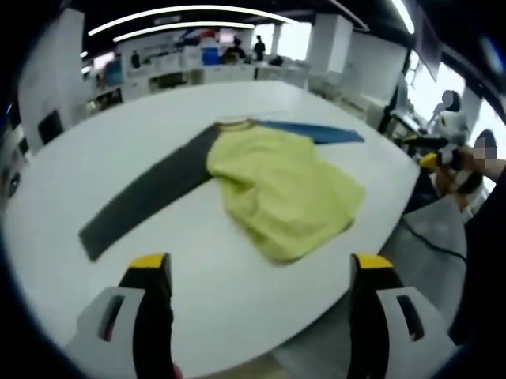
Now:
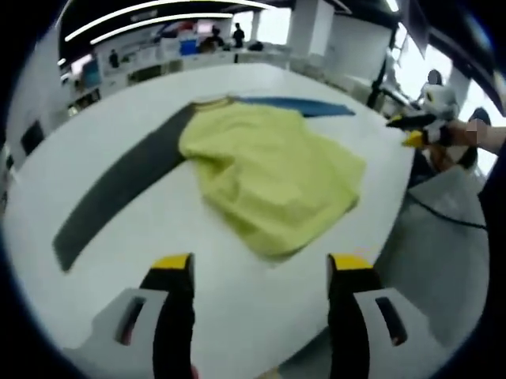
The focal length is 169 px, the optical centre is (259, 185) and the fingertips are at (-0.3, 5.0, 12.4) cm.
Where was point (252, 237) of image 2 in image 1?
[264, 246]
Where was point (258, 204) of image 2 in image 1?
[270, 220]
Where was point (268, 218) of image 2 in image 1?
[278, 231]
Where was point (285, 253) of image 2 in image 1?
[287, 260]
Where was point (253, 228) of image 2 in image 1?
[266, 239]
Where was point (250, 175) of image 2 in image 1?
[266, 196]
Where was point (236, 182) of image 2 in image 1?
[255, 202]
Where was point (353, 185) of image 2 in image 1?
[351, 210]
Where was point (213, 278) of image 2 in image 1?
[229, 277]
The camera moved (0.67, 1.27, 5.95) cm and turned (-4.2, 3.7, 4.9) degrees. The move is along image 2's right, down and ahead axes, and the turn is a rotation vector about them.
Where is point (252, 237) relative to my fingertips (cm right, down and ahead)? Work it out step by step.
Match in image 1: (264, 246)
Lens distortion: small
Corrected for the turn = (264, 246) rotated by (4.2, -3.7, -4.9) degrees = (258, 232)
Parallax in x = 258 - 252 = 6 px, too small to triangulate
Depth by eye ~ 18.5 cm
Right of the camera ~ -0.8 cm
Down from the camera ~ 5.9 cm
From the fingertips = (right, down, depth) - fingertips = (-0.8, 5.9, 18.5) - (-0.3, 5.0, 12.4) = (-0.5, 0.9, 6.1) cm
Would the fingertips close on that exact spot? no
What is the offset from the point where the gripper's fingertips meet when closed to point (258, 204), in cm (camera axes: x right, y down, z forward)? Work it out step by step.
Match in image 1: (270, 220)
Lens distortion: small
Corrected for the turn = (270, 220) rotated by (4.2, -3.7, -4.9) degrees = (261, 207)
Parallax in x = 261 - 258 = 3 px, too small to triangulate
Depth by eye ~ 20.0 cm
Right of the camera ~ -0.1 cm
Down from the camera ~ 2.4 cm
From the fingertips = (right, down, depth) - fingertips = (-0.1, 2.4, 20.0) - (-0.3, 5.0, 12.4) = (0.2, -2.6, 7.6) cm
Would the fingertips close on that exact spot? no
